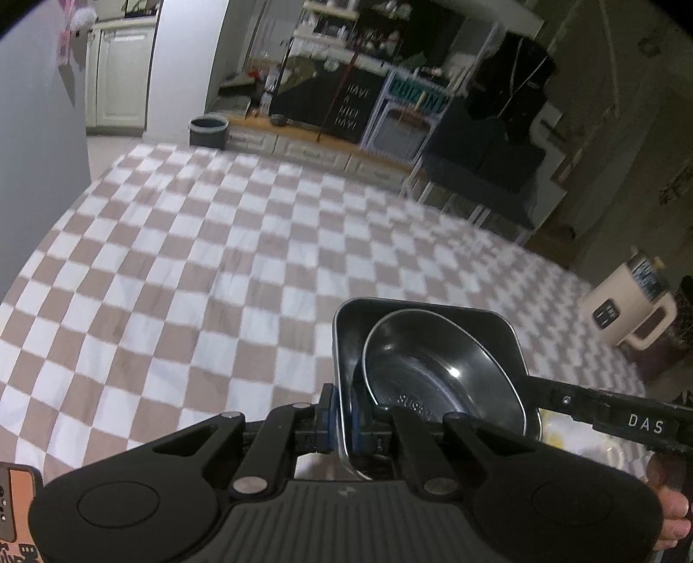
[request] Which lies at a shorter distance from the camera: point <585, 208> or point <463, 60>?
1) point <585, 208> 2) point <463, 60>
[reply] 2)
[request] Is point <170, 354> more distant from the camera than 0.45 feet?
1) No 2) Yes
[reply] 2)
[request] For this image, is point <455, 343> less than 0.33 feet away from the camera?
1) Yes 2) No
[reply] 2)
[request] Point <349, 139> — depth?
1) 6.1 feet 2) 9.0 feet
[reply] 1)
[request] How far away does point <575, 269> sit from the point where this was shot?
1) 8.2 feet 2) 5.2 feet
[reply] 1)
[request] dist point <113, 499> to point <585, 208>?
1) 11.4 feet 2) 5.9 feet 3) 22.0 feet
[reply] 1)
[request] Tell me the distance between point <170, 354> and point <455, 343>.
1) 0.8 feet 2) 2.3 feet 3) 1.3 feet 4) 3.8 feet
[reply] 1)
